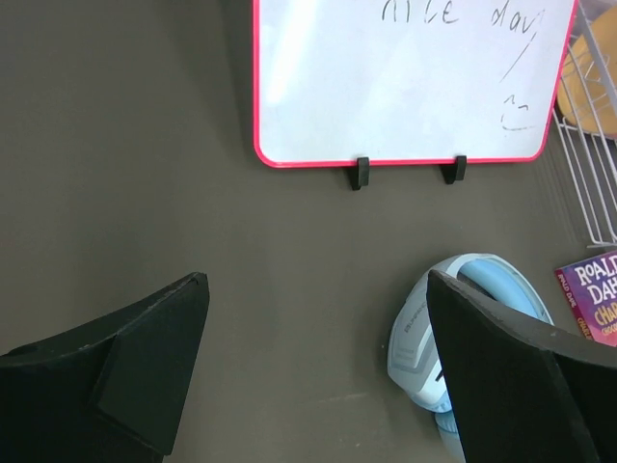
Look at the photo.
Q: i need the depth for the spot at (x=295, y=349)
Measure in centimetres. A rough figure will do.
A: 35
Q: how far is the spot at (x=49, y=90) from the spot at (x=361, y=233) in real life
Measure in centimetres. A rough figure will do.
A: 34
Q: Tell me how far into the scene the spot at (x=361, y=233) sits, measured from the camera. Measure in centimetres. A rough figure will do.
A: 41
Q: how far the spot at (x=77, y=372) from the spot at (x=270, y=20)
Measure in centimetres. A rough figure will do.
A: 34
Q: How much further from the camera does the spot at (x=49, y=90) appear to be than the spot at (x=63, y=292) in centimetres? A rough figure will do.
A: 5
